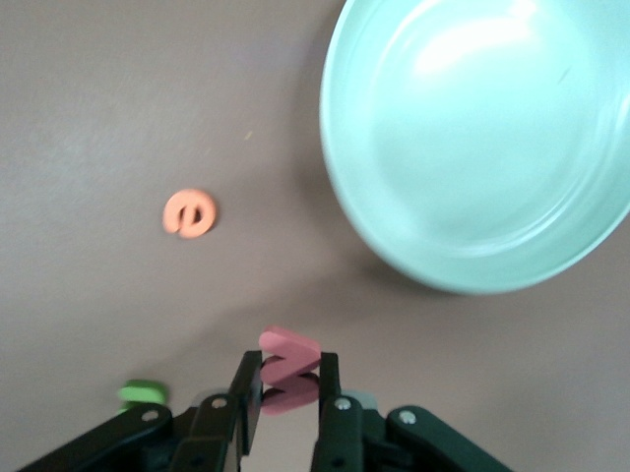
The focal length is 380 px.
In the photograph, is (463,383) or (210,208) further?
(463,383)

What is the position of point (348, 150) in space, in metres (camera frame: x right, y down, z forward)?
(0.016, -0.045, 0.198)

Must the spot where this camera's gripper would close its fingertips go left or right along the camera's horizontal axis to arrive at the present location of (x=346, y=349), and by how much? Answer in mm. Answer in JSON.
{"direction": "right", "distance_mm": 29}

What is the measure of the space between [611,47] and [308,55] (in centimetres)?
17.2

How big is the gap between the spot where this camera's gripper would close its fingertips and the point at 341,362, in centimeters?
8.5

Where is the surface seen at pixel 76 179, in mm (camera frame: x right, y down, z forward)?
(-128, -31, 200)

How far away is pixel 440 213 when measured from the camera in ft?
0.734

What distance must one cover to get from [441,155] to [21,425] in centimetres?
29.2

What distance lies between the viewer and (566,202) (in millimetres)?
232

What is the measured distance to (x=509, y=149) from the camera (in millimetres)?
223

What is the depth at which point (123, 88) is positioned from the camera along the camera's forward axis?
194 millimetres

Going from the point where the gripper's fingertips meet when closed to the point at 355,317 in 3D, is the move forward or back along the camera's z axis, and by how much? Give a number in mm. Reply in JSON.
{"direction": "forward", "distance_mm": 74}

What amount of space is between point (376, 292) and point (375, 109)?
0.354ft

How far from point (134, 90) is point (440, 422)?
0.664 ft

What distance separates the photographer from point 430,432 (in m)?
0.103

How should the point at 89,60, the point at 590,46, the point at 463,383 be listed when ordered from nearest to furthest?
the point at 89,60, the point at 590,46, the point at 463,383

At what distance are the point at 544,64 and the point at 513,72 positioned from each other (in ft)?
0.065

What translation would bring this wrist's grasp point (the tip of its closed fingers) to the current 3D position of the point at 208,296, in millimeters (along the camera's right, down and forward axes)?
(-53, -25, 58)

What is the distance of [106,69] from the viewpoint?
19.2 centimetres

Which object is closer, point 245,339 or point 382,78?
point 382,78

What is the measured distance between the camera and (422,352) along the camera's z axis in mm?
249

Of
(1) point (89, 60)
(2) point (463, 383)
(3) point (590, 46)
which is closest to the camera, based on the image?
(1) point (89, 60)

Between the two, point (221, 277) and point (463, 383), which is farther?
point (463, 383)

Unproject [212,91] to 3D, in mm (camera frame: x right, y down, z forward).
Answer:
(-56, -77, 200)

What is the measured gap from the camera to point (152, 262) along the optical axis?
0.214m

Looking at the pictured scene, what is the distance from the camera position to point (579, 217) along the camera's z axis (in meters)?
0.231
